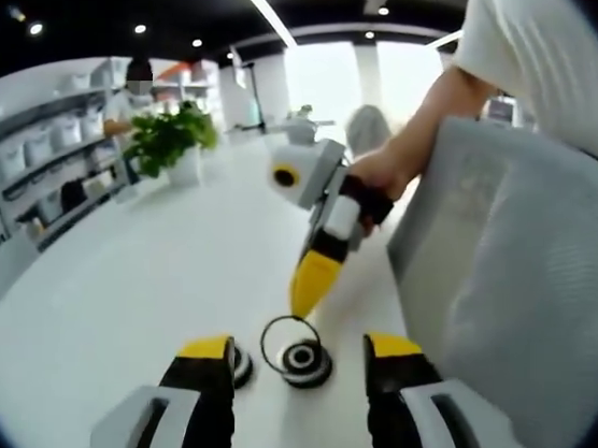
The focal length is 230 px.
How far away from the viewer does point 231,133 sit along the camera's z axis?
6.455 feet

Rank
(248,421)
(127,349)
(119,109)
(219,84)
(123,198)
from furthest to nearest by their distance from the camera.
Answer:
(219,84) → (119,109) → (123,198) → (127,349) → (248,421)

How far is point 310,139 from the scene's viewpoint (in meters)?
0.222

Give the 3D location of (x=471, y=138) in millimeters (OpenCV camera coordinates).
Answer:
(185, -93, 181)

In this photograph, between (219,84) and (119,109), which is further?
(219,84)

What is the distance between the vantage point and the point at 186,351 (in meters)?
0.084

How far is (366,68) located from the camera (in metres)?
4.006

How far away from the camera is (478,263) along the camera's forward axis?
0.160 meters

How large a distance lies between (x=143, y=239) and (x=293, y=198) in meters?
0.385

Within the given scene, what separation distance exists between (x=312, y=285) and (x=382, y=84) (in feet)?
17.466

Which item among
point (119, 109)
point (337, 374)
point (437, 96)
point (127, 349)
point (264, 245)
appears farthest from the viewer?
point (119, 109)

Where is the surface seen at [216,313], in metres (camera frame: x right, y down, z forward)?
(-0.091, 0.099, 0.230)

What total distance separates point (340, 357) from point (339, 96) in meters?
5.196

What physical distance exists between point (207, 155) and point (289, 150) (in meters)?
1.356

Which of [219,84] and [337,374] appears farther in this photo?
[219,84]

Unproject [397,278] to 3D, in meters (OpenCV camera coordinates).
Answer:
(0.124, 0.068, 0.265)

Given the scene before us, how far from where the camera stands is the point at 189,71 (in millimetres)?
3050

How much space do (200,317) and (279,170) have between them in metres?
0.182

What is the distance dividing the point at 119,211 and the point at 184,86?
313.5 centimetres

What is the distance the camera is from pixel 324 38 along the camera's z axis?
3810 millimetres

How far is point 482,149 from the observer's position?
0.169m

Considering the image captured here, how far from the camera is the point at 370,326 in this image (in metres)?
0.193

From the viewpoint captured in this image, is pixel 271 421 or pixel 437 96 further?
pixel 437 96
